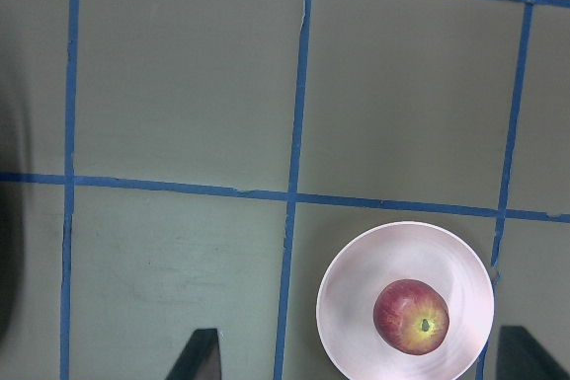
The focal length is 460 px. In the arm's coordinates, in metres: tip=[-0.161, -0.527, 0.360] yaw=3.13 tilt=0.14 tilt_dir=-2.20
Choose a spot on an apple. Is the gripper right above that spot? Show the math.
Apple: at (411, 319)
Spot straight below the gripper: (315, 234)
Error right in the image ≈ 0.090 m
Error up in the image ≈ -0.079 m
Image right, in the arm's axes = (cos(yaw), sin(yaw)) = (cos(3.13), sin(3.13)) = (-1.000, 0.012)
Image up, in the arm's axes = (-sin(yaw), cos(yaw)) = (-0.012, -1.000)
Move = error right × image right + error up × image up = 0.090 × (-1.000, 0.012) + (-0.079) × (-0.012, -1.000) = (-0.089, 0.080) m
Target = tip + move = (-0.161, -0.527) + (-0.089, 0.080) = (-0.250, -0.447) m
Length of the move = √((-0.089)² + 0.080²) = 0.120 m
Lined up (within 0.02 m)? 0.120 ≥ 0.02, so no
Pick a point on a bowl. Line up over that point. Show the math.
Bowl: at (398, 250)
Spot straight below the gripper: (315, 234)
Error right in the image ≈ 0.092 m
Error up in the image ≈ -0.020 m
Image right, in the arm's axes = (cos(yaw), sin(yaw)) = (cos(3.13), sin(3.13)) = (-1.000, 0.012)
Image up, in the arm's axes = (-sin(yaw), cos(yaw)) = (-0.012, -1.000)
Move = error right × image right + error up × image up = 0.092 × (-1.000, 0.012) + (-0.020) × (-0.012, -1.000) = (-0.092, 0.021) m
Target = tip + move = (-0.161, -0.527) + (-0.092, 0.021) = (-0.253, -0.506) m
Length of the move = √((-0.092)² + 0.021²) = 0.094 m
Already lined up (within 0.02 m)? 0.094 ≥ 0.02, so no
